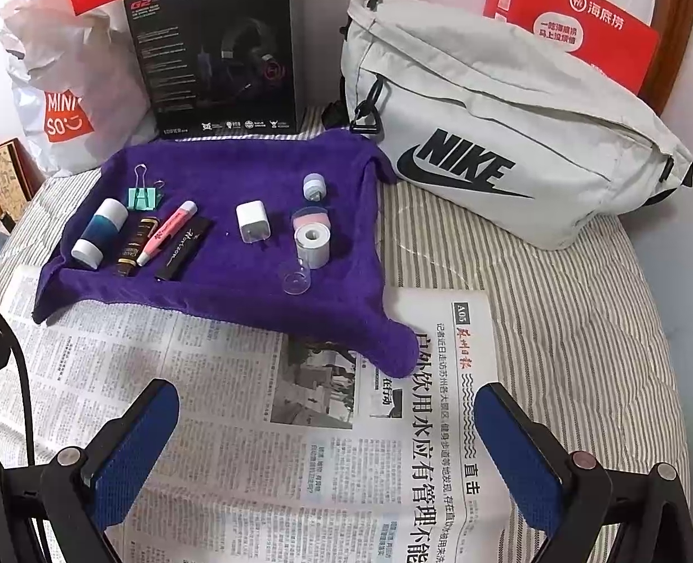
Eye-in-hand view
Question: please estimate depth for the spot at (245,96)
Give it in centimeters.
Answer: About 39.0 centimeters from the camera.

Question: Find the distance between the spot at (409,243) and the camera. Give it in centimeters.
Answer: Somewhere near 33.9 centimeters.

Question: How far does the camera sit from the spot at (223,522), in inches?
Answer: The depth is 7.3 inches.

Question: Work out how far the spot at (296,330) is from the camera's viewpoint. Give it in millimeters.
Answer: It's about 273 millimeters away.

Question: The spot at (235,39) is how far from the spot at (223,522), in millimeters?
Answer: Close to 475 millimeters.

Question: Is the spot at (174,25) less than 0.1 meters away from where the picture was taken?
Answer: no

